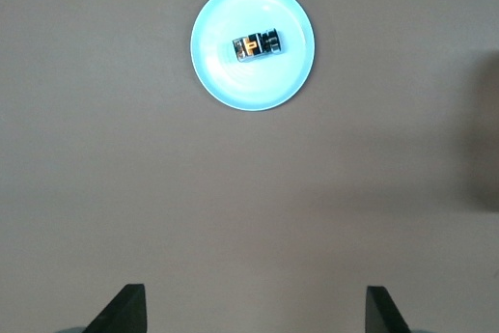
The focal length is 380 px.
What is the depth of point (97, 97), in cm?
59.2
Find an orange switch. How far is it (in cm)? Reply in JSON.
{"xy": [258, 44], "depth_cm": 53.8}
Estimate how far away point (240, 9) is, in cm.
56.0
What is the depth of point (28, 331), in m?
0.670
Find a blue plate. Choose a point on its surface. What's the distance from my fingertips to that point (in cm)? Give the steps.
Where the fingertips would meet: pixel (255, 306), depth ≈ 16.4 cm
Blue plate: pixel (219, 74), depth ≈ 57.6 cm
Forward = object depth - fingertip depth = 57.6 - 16.4 = 41.2 cm
Right of the fingertips ≈ -8.1 cm
Down from the fingertips ≈ -20.2 cm
Distance = sqrt(forward^2 + right^2 + down^2) = sqrt(41.2^2 + (-8.1)^2 + (-20.2)^2) = 46.6 cm
